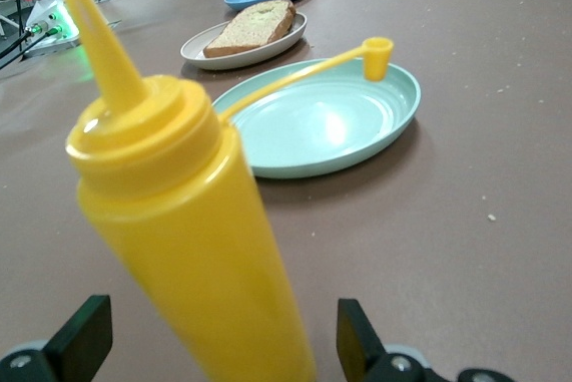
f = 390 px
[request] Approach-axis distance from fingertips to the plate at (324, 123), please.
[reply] About 20.4 centimetres
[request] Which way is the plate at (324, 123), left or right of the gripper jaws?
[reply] Right
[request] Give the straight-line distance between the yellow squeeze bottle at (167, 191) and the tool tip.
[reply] About 9.2 centimetres
